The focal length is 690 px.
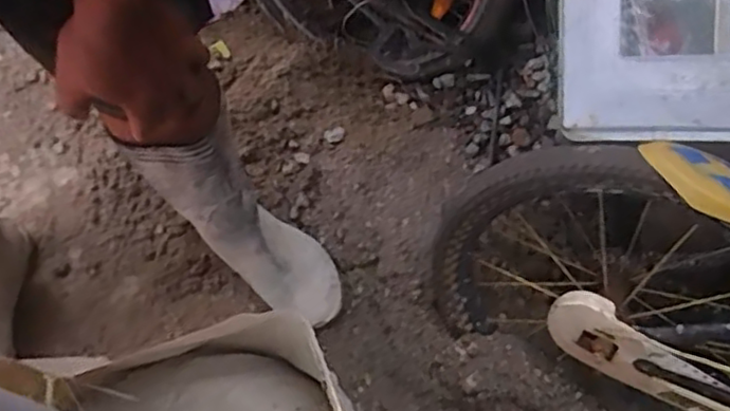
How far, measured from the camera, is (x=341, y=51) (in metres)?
1.138

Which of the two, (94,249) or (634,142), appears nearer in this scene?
(634,142)

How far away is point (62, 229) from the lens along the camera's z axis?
43.04 inches

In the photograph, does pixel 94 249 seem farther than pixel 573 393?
Yes

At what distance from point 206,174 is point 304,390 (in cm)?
27.6

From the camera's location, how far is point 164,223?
1080mm

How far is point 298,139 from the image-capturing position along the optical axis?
1.053 meters

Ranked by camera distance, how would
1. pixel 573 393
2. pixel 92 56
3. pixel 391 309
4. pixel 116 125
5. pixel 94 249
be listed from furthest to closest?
pixel 94 249 → pixel 391 309 → pixel 573 393 → pixel 116 125 → pixel 92 56

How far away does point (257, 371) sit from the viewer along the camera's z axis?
26.52 inches

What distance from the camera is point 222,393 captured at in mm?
655

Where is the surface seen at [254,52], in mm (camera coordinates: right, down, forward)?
(-178, -256, 1149)

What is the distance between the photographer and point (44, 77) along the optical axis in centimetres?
118.3

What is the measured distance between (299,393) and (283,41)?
0.651 m

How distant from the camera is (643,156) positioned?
0.642m

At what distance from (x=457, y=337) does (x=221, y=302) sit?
0.350m

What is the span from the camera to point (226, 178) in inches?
32.80

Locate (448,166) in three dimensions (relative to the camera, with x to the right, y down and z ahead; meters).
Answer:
(0.122, -0.058, 0.991)

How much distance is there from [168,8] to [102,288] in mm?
580

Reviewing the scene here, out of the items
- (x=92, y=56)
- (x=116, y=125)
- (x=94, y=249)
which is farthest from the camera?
(x=94, y=249)

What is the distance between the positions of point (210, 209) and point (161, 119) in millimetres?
239

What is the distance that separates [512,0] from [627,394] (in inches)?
23.01

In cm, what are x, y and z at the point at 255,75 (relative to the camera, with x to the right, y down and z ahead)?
(-16.5, -20.5, 108.7)

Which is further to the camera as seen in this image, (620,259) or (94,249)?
(94,249)
